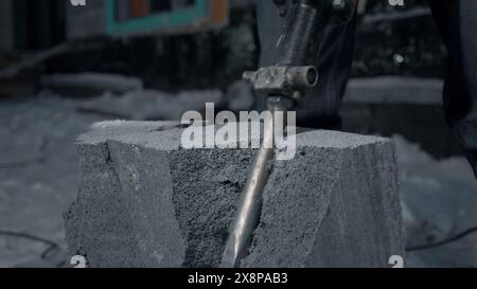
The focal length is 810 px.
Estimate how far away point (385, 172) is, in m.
1.16
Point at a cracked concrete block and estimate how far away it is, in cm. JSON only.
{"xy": [208, 188], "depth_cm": 121.2}
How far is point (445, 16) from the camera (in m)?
1.45
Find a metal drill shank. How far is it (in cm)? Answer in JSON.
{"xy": [253, 192], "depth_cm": 112.8}
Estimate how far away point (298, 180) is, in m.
1.13
